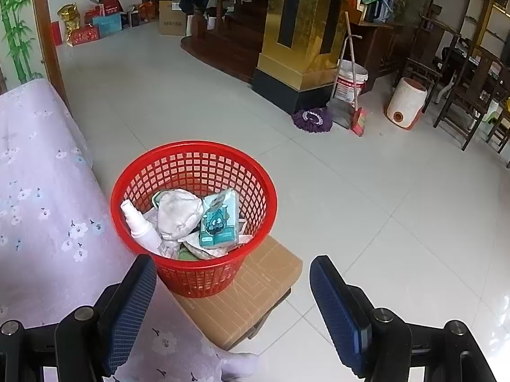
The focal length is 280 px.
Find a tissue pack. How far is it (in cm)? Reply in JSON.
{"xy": [218, 223], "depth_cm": 35.7}
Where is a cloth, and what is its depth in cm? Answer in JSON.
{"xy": [24, 193], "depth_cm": 34.9}
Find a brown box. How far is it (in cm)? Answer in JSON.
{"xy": [173, 23], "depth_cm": 301.4}
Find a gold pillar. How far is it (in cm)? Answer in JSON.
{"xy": [296, 57], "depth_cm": 168.7}
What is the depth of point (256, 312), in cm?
41.7
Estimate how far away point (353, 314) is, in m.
0.072
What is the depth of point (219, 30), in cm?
267.8
